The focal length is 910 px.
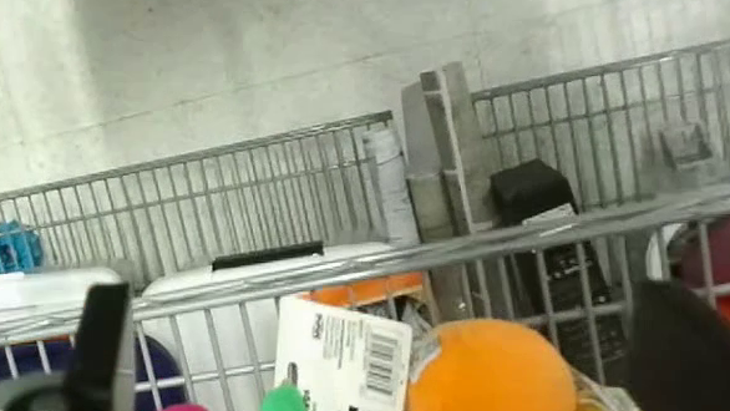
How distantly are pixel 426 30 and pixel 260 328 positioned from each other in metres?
0.73

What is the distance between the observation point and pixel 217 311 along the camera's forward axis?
542 millimetres

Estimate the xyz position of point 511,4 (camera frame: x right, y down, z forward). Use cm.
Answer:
(17.9, -25.4, 120.1)

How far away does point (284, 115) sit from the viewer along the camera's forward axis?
1.22m

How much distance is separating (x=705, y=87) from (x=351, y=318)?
78.8 cm

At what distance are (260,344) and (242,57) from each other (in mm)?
705

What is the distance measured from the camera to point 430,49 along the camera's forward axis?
3.961ft

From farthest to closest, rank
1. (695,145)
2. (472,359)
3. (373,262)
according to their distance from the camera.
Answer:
(695,145) → (373,262) → (472,359)

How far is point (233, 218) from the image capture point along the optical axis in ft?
3.87

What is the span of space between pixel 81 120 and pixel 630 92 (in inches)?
27.14

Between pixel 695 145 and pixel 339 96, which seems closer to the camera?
pixel 695 145

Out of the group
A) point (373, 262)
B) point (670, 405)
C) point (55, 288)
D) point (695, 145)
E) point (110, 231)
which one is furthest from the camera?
point (110, 231)

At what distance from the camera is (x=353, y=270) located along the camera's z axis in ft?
1.66

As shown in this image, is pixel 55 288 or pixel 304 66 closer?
pixel 55 288

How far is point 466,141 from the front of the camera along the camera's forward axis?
1067 mm

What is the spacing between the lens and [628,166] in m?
1.15

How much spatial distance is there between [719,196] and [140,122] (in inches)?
33.85

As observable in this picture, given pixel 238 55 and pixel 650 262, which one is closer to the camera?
pixel 650 262

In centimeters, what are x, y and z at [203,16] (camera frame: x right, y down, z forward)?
(-21.1, -24.7, 118.2)

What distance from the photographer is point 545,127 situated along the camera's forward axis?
1.13 m

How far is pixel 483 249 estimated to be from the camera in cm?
49.7

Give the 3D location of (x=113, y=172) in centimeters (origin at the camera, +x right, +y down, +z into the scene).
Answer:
(-32.4, -4.3, 115.0)

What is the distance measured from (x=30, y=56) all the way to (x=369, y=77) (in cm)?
45.3
